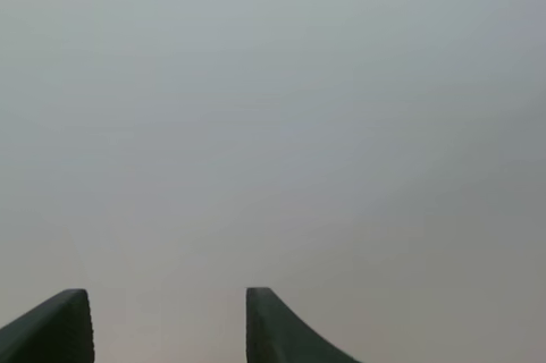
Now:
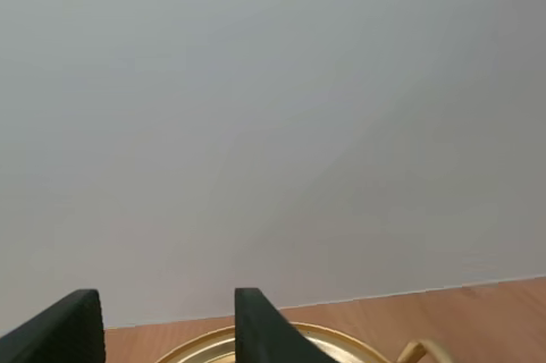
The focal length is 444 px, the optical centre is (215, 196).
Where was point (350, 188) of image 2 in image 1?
[337, 272]
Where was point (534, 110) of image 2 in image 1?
[516, 225]
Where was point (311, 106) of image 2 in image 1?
[311, 190]
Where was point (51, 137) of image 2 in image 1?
[59, 181]
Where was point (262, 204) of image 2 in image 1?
[252, 275]
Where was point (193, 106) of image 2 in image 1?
[200, 173]
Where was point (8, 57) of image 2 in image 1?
[32, 101]
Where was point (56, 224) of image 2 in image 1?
[47, 264]
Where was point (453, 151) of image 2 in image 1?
[438, 252]
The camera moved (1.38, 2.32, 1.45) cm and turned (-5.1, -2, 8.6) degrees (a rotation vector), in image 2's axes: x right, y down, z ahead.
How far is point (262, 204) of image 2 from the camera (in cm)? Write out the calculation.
Same point in image 1: (252, 275)
Lens distortion: small
With the camera's turn undone = (252, 275) rotated by (5.1, 2, -8.6) degrees = (275, 228)
Disparity in y = 228 − 204 = 24 px
Pixels from centre = 228 − 196 = 32 px
Depth = (focal length × move down − pixels from centre × move ahead) / disparity = (444 × 2.32 − 32 × 1.45) / 24 = (1030.08 − 46.4) / 24 = 983.68 / 24 = 41.0 cm
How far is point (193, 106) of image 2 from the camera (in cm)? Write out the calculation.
Same point in image 1: (200, 173)
Lens distortion: small
With the camera's turn undone = (200, 173) rotated by (5.1, 2, -8.6) degrees = (209, 135)
Disparity in y = 135 − 106 = 29 px
Pixels from centre = 135 − 196 = -61 px
Depth = (focal length × move down − pixels from centre × move ahead) / disparity = (444 × 2.32 − (-61) × 1.45) / 29 = (1030.08 − (-88.45)) / 29 = 1118.53 / 29 = 38.6 cm
